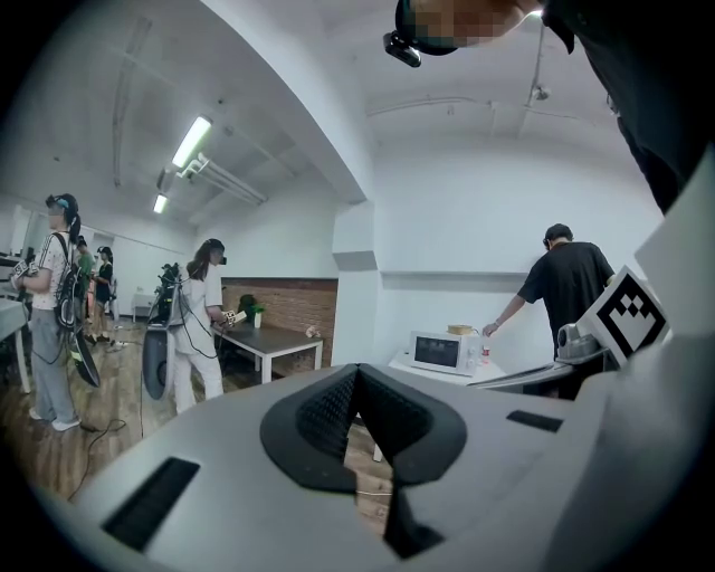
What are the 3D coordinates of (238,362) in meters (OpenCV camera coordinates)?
(-1.869, 1.273, 2.222)

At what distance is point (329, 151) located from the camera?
94.6 cm

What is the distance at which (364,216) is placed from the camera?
1463 mm

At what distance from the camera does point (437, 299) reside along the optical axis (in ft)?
4.584

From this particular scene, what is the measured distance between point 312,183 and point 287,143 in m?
0.665

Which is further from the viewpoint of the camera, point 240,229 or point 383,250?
point 240,229

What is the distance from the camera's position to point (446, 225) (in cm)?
132.4

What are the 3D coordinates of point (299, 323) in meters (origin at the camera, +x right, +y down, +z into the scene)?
(-0.694, 0.505, 2.005)

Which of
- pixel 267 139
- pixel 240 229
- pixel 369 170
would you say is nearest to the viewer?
pixel 369 170

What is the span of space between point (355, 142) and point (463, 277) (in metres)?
1.499

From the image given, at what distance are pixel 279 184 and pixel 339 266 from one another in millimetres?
2061

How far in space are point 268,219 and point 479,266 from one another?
110.89 inches

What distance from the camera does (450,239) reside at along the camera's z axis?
1.296 m

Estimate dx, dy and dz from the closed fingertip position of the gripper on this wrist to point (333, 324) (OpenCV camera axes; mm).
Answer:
(-254, 405, 1699)

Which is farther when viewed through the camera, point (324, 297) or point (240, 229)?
point (240, 229)

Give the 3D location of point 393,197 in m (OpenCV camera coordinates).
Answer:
(0.379, -0.858, 1.554)

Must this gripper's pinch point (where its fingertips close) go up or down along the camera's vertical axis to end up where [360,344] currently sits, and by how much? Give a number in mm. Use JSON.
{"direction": "down", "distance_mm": 501}

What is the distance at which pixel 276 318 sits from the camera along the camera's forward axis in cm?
218.8

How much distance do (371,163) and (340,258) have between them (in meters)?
1.085

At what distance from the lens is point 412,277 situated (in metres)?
1.510

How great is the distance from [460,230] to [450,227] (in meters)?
0.091

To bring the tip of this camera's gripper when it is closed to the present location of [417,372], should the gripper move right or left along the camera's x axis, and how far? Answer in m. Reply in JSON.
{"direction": "right", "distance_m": 0.370}

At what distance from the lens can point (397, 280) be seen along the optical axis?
1566 mm

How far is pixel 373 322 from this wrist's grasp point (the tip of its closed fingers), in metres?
1.369

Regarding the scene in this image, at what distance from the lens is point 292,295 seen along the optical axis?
2118 millimetres

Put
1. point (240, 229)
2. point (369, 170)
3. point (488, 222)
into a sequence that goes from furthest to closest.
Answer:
point (240, 229), point (369, 170), point (488, 222)

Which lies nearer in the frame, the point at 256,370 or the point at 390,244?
the point at 390,244
